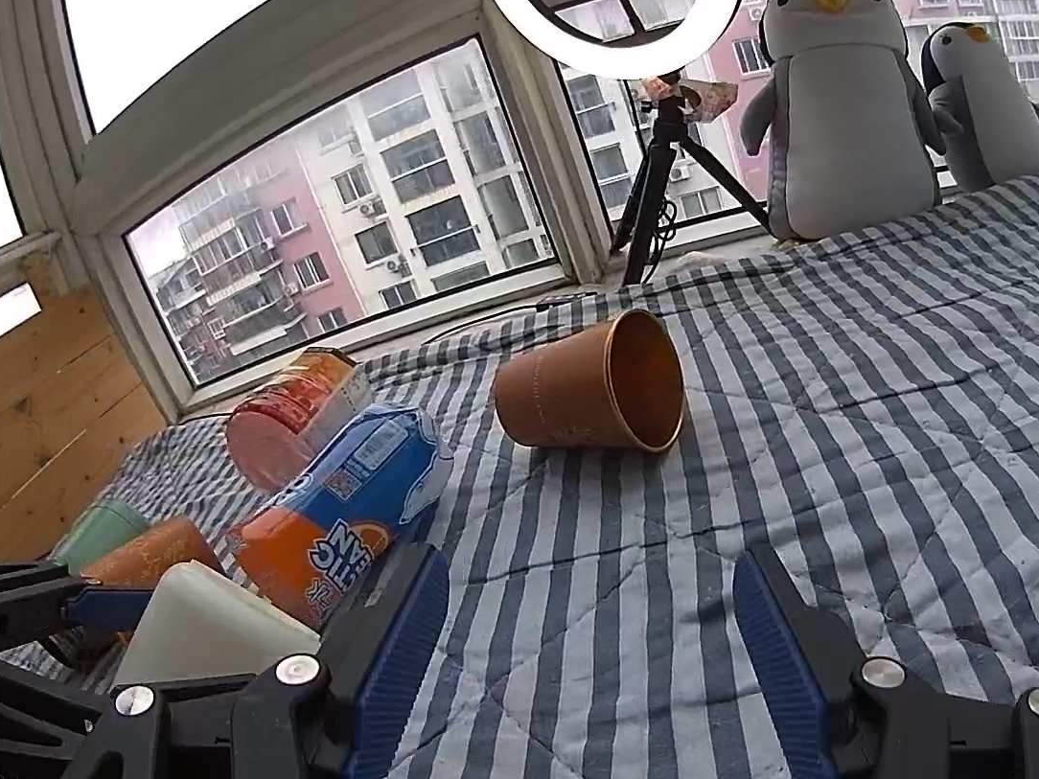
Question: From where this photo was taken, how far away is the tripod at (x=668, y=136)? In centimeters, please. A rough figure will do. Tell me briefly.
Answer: The tripod at (x=668, y=136) sits 50 centimeters from the camera.

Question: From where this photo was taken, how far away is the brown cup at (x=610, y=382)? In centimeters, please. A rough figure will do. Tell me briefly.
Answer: The brown cup at (x=610, y=382) sits 27 centimeters from the camera.

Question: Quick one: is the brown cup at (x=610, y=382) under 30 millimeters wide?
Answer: no

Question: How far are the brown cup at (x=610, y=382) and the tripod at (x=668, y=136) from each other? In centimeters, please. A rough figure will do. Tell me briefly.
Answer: The estimated distance from the tripod at (x=668, y=136) to the brown cup at (x=610, y=382) is 33 centimeters.

